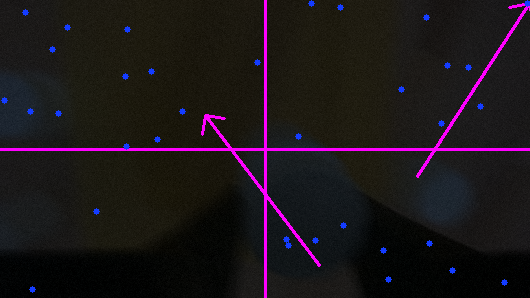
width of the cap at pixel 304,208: 3.6 cm.
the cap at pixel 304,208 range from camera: 7.7 cm.
